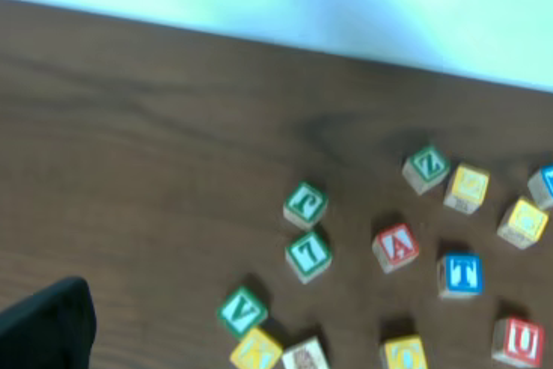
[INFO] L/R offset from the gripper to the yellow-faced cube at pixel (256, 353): Left by 5.3 cm
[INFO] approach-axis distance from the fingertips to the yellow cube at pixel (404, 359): 19.6 cm
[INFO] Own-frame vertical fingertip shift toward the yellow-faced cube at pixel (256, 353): Down
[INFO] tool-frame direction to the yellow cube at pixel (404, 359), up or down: Down
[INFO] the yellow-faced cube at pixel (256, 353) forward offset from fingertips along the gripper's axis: 19.4 cm
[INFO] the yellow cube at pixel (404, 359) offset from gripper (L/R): Right by 6.2 cm
